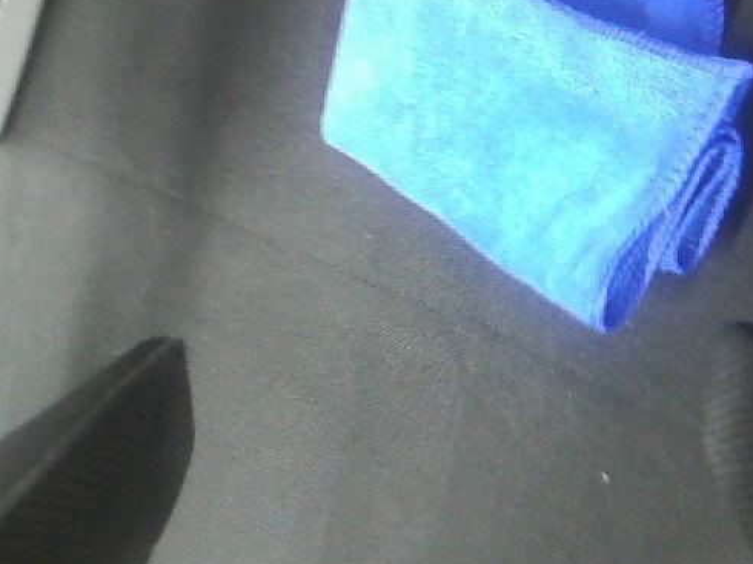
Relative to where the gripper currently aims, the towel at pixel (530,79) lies 4 centimetres right and 1 centimetre up.
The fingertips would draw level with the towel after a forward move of 18 centimetres.
